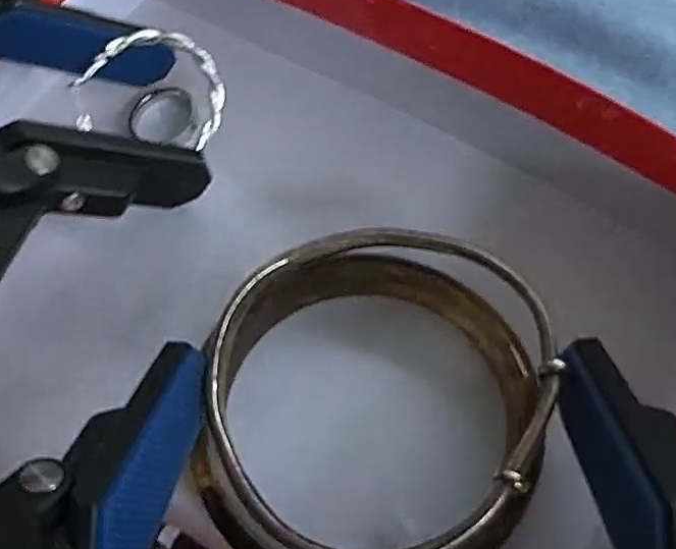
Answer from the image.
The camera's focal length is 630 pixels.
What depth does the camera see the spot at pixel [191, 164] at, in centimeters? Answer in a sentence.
From the lens, the spot at pixel [191, 164] is about 14 cm away.

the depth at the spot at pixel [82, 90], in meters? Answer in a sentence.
The camera sees the spot at pixel [82, 90] at a depth of 0.17 m.

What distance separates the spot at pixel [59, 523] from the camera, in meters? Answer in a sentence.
The spot at pixel [59, 523] appears at a camera distance of 0.07 m.

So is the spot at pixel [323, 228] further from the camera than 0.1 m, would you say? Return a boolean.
true

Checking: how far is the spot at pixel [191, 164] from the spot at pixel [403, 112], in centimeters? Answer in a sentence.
The actual distance between the spot at pixel [191, 164] and the spot at pixel [403, 112] is close to 6 cm.

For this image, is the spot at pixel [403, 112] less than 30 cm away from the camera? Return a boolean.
true

